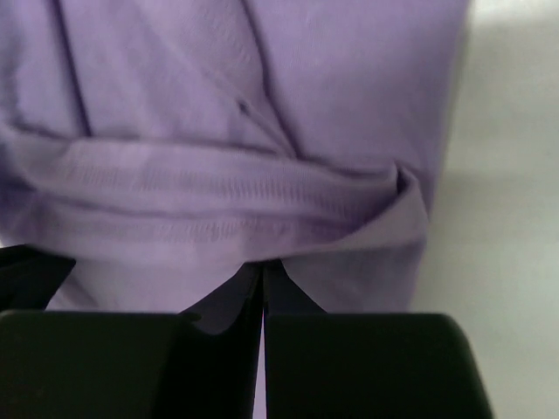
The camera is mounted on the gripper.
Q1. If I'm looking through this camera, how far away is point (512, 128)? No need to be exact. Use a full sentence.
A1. The depth of point (512, 128) is 10 cm.

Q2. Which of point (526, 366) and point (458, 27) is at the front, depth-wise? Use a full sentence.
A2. When point (526, 366) and point (458, 27) are compared by distance to the camera, the closer is point (458, 27).

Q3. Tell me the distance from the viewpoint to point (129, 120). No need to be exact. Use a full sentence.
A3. The camera sees point (129, 120) at a depth of 15 cm.

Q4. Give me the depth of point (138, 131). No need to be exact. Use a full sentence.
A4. Looking through the camera, point (138, 131) is about 15 cm away.

